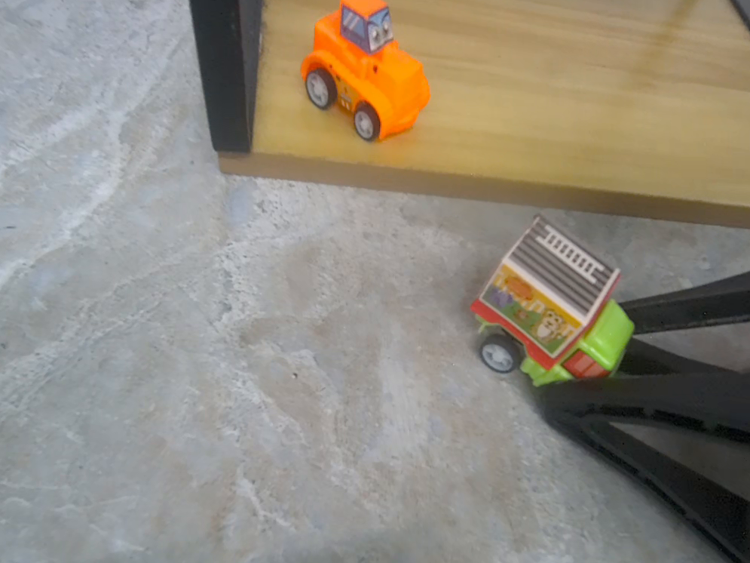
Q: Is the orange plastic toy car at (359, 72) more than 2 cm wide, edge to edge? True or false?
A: True
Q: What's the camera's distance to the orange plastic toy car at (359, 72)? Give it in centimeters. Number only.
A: 18.1
